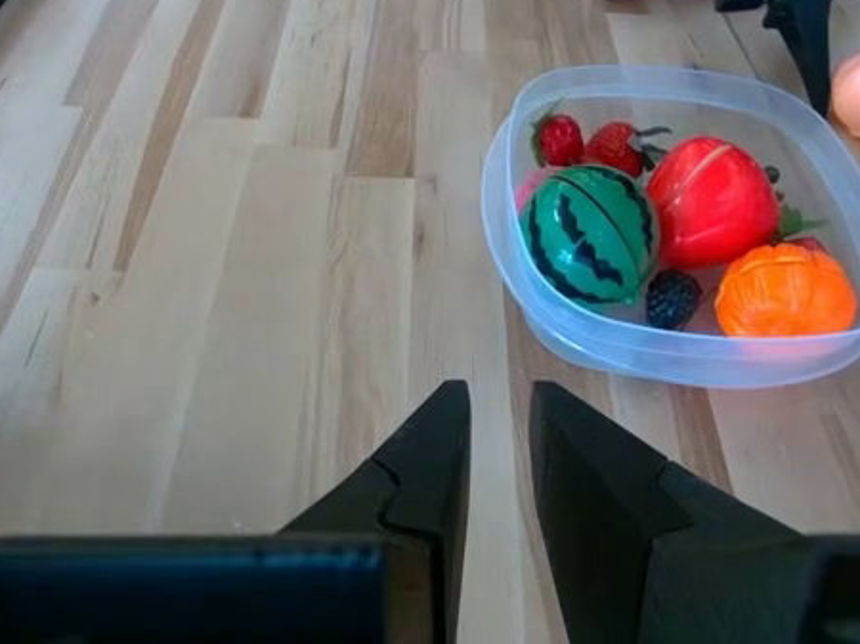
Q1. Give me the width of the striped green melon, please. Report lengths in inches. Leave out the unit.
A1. 2.2

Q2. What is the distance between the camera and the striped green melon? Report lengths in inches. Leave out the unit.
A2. 9.2

